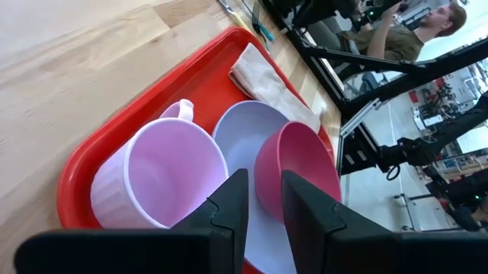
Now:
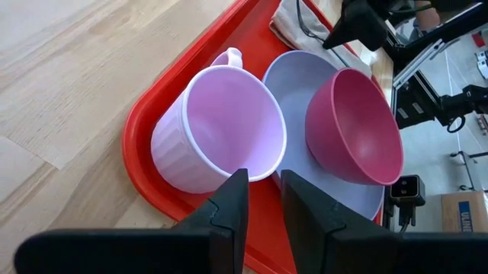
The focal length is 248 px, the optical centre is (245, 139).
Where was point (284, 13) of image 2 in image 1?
[243, 64]
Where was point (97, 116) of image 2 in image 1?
[35, 155]
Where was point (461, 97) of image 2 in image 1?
[396, 148]
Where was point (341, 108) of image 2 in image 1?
[289, 156]
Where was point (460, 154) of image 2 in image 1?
[402, 196]
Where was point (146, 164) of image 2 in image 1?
[82, 208]
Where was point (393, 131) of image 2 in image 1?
[332, 176]
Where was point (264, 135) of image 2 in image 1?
[208, 184]
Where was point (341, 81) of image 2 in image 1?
[288, 132]
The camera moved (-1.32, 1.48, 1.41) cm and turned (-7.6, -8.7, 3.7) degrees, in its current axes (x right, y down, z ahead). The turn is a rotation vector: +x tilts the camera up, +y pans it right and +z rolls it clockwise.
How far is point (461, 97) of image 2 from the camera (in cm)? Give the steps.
Match in image 1: (396, 148)
Lens distortion: small
Corrected for the turn = (396, 148) rotated by (7.6, 8.7, -3.7) degrees = (454, 102)
Disparity in x = 454 − 461 = -7 px, too small to triangulate
Depth by eye ≈ 72.2 cm
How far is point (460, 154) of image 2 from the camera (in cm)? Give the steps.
Match in image 1: (402, 196)
Lens distortion: small
Corrected for the turn = (402, 196) rotated by (7.6, 8.7, -3.7) degrees = (460, 154)
Disparity in x = 460 − 460 = 0 px, too small to triangulate
Depth by eye ≈ 364.5 cm
